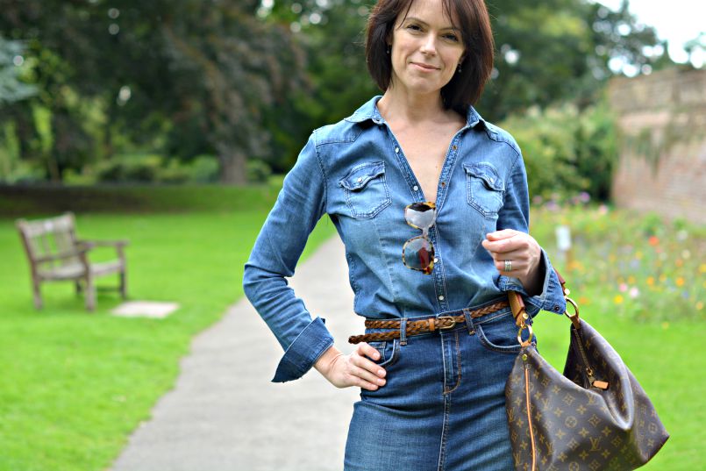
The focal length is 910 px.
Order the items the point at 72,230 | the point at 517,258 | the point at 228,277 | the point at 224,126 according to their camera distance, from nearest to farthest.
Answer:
the point at 517,258
the point at 72,230
the point at 228,277
the point at 224,126

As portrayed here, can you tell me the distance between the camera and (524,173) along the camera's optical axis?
2355mm

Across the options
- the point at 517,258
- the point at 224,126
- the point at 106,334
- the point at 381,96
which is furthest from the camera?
the point at 224,126

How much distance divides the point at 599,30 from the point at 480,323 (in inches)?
1997

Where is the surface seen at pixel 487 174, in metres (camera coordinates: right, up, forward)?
(0.33, 0.15, 2.22)

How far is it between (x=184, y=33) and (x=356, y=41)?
2254 cm

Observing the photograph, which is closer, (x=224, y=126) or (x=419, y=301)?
(x=419, y=301)

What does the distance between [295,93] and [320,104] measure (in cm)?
1111

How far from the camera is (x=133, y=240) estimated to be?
62.0 ft

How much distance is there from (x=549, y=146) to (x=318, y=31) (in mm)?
22122

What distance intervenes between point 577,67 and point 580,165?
2413 cm

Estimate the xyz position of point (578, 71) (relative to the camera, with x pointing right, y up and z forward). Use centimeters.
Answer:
(1066, 776, 4319)

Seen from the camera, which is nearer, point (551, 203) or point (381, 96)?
point (381, 96)

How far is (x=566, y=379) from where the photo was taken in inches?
81.1

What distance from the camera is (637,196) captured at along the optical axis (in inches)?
703

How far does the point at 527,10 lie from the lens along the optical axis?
121ft

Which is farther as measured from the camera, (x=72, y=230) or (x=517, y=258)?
(x=72, y=230)

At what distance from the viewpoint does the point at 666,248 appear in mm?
11172

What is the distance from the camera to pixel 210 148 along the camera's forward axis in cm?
4012

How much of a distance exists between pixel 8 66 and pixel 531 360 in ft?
55.9

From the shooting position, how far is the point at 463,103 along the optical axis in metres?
2.34

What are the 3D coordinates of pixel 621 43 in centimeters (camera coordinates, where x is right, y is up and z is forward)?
(1465, 1049, 4984)

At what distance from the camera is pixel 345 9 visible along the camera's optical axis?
36.9m
